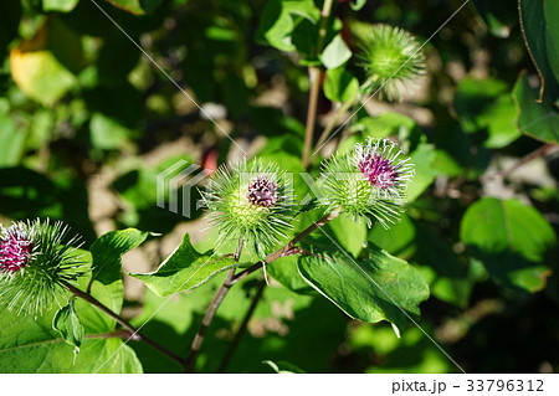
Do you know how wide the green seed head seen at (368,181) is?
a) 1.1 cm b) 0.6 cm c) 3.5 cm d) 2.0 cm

c) 3.5 cm

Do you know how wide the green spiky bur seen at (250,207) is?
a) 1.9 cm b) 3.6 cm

b) 3.6 cm

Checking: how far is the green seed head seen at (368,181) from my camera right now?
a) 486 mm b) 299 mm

b) 299 mm

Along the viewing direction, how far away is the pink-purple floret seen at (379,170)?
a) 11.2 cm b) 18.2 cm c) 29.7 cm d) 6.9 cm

c) 29.7 cm

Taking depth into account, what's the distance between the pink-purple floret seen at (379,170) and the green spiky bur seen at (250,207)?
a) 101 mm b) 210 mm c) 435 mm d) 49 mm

d) 49 mm

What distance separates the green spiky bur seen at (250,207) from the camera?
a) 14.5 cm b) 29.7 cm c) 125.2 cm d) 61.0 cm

b) 29.7 cm

